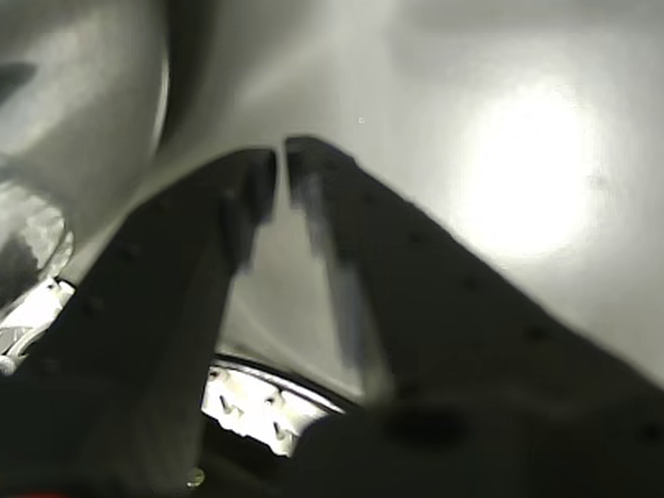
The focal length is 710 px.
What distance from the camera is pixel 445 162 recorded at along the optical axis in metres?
0.150

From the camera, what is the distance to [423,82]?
0.140 metres

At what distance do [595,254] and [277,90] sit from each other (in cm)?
8.2

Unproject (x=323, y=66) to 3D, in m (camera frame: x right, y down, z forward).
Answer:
(-0.002, -0.040, 0.152)

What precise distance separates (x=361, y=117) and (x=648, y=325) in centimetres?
8.0

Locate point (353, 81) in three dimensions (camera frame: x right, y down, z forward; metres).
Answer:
(0.005, -0.036, 0.151)

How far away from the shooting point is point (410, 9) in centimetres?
13.0

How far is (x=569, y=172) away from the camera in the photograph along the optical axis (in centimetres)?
13.3

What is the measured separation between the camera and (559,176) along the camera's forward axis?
0.135 m

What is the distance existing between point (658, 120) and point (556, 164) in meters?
0.025

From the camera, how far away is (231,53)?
0.165 meters

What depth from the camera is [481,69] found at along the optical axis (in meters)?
0.131

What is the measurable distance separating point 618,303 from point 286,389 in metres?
0.133

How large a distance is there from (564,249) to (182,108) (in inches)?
4.26

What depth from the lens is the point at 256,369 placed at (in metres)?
0.253

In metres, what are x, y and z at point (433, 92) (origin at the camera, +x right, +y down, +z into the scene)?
(0.021, -0.032, 0.140)

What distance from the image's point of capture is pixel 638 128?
11.8cm

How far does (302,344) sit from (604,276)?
0.112 metres
